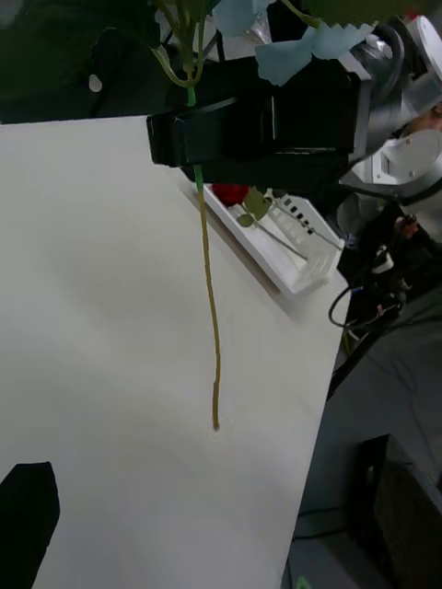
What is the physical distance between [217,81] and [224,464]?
1.498ft

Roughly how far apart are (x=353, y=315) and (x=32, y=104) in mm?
1724

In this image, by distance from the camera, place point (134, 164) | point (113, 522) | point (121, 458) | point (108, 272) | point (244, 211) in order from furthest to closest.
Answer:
point (244, 211) → point (134, 164) → point (108, 272) → point (121, 458) → point (113, 522)

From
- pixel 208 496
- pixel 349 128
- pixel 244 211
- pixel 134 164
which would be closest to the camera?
pixel 349 128

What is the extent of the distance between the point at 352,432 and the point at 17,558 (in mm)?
2331

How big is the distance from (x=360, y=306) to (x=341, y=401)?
113.4 cm

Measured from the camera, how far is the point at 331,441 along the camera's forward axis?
1.954 m

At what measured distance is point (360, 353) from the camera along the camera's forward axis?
1.360 meters

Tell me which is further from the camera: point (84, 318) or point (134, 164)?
point (134, 164)

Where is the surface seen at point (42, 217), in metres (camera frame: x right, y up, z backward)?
(-0.244, 0.107, -0.497)

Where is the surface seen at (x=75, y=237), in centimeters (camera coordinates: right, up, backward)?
(-20.7, 8.2, -51.8)

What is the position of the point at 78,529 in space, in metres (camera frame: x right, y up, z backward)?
(-0.134, -0.225, -0.342)

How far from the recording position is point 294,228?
38.96 inches

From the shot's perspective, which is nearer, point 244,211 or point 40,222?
point 40,222

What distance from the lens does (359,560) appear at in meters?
1.652

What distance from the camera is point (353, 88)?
165mm

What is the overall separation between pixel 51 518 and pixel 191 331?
47.7cm

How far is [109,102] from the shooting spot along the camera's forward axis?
215.0 centimetres

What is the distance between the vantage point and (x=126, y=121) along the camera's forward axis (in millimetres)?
768

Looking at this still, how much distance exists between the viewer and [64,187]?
0.554 metres

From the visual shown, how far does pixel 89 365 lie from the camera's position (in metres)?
0.434

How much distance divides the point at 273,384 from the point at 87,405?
346 millimetres

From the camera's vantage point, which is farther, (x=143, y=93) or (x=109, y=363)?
(x=143, y=93)
